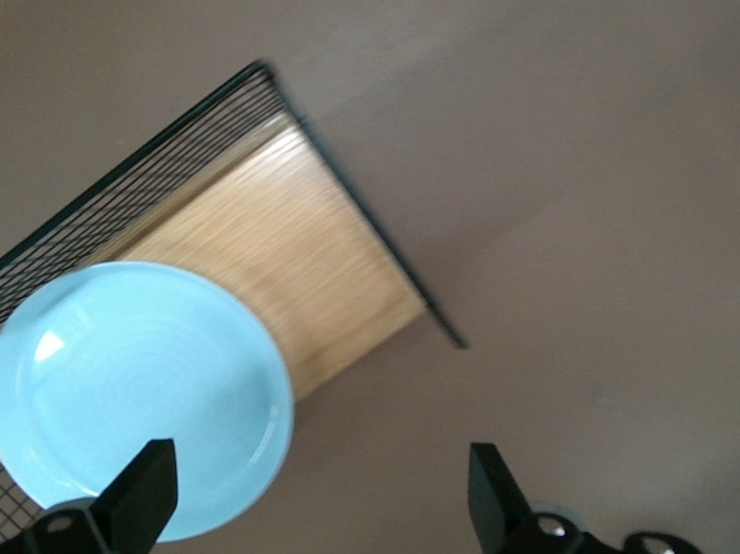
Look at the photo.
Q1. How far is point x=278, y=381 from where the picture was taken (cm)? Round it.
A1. 30cm

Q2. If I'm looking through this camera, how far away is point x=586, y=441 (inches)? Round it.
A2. 21in

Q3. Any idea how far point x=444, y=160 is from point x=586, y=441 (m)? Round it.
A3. 0.33m

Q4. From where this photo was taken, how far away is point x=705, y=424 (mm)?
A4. 533mm

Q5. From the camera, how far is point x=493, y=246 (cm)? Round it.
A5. 48cm

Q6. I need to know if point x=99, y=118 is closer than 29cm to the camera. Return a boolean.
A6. False

